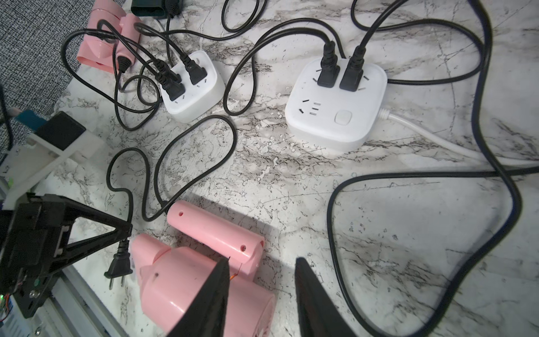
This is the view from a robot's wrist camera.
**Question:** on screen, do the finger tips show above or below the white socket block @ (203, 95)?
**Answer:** below

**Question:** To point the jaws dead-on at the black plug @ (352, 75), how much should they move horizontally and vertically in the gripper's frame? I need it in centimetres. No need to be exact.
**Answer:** right by 9 centimetres, up by 8 centimetres

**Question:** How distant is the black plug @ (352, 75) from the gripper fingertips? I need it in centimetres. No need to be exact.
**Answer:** 20 centimetres

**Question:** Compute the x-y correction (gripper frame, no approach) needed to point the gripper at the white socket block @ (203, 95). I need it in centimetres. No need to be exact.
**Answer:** left by 9 centimetres, up by 5 centimetres

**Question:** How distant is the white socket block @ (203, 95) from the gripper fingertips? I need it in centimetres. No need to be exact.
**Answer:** 25 centimetres

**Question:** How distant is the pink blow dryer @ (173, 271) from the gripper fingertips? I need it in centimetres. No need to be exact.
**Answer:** 13 centimetres

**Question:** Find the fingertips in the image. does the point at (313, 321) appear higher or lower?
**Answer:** lower

